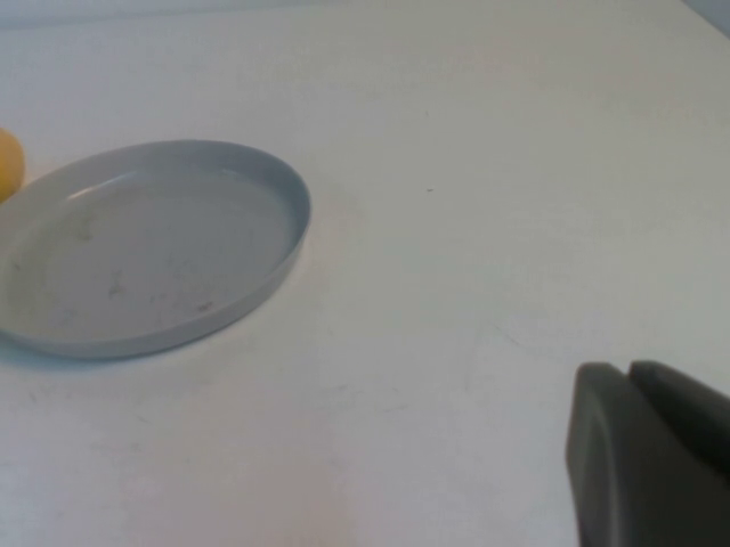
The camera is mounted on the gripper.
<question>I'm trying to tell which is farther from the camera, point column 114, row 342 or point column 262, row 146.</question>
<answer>point column 262, row 146</answer>
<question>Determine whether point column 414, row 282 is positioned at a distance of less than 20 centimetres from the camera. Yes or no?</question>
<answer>no</answer>
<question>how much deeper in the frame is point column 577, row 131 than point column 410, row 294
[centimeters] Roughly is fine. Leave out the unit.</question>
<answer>13</answer>
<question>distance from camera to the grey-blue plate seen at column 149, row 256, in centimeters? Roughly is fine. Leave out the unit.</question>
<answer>39</answer>
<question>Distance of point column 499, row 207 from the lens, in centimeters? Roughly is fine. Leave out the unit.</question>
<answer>42</answer>
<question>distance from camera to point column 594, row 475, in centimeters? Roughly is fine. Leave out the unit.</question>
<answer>9</answer>
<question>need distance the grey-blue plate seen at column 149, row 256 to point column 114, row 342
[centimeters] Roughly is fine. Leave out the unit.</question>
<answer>8</answer>
